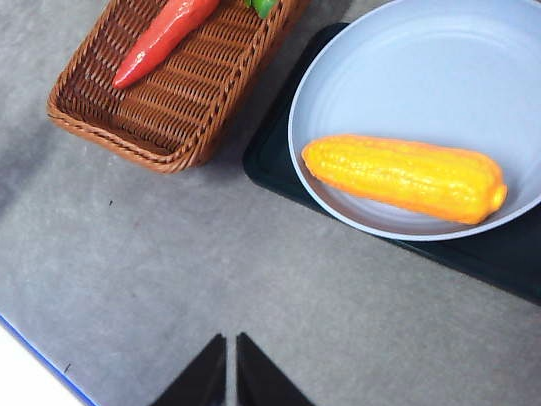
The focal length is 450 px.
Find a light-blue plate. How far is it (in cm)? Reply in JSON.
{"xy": [421, 70], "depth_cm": 35.3}
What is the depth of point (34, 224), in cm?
47.8
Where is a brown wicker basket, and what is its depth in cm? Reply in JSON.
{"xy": [171, 110], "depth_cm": 43.7}
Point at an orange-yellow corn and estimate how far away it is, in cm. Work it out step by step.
Pixel: (404, 177)
Opposite edges: (303, 158), (506, 193)
Size in pixels = sqrt((506 - 303)**2 + (193 - 158)**2) = 206 px
True size ~ 13.3 cm
Distance = focal length * true size / size in pixels = 450 * 13.3 / 206 = 29.1 cm
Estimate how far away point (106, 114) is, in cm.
46.3
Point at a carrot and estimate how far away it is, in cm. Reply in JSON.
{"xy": [163, 38], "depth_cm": 44.0}
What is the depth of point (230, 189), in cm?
39.6
